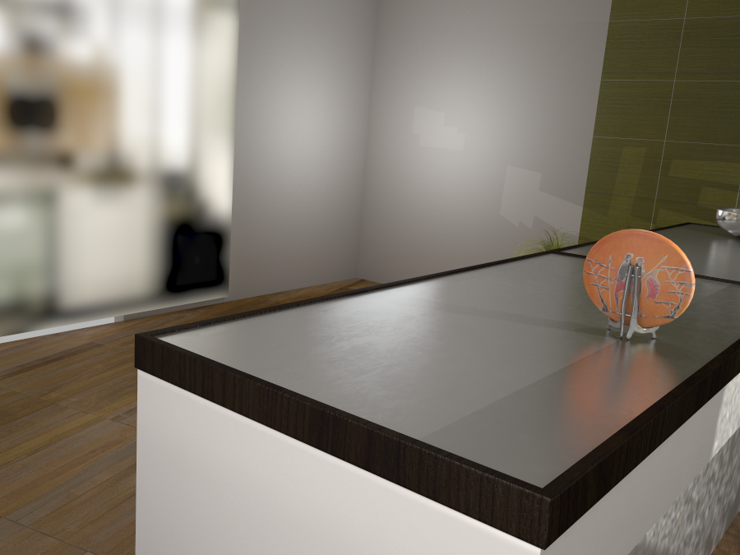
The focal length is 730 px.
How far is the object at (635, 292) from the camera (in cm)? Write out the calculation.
Edge pixels: (642, 263), (619, 329)
Physical span ≈ 12.1 cm
Apparent span = √((642 − 619)² + (329 − 263)²) = 70 px
Depth = focal length × physical span ÷ apparent span = 730 × 12.1 ÷ 70 = 126.2 cm
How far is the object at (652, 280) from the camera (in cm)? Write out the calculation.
Edge pixels: (583, 281), (695, 281)
Physical span ≈ 19.4 cm
Apparent span = 695 − 583 = 112 px
Depth = focal length × physical span ÷ apparent span = 730 × 19.4 ÷ 112 = 126.4 cm
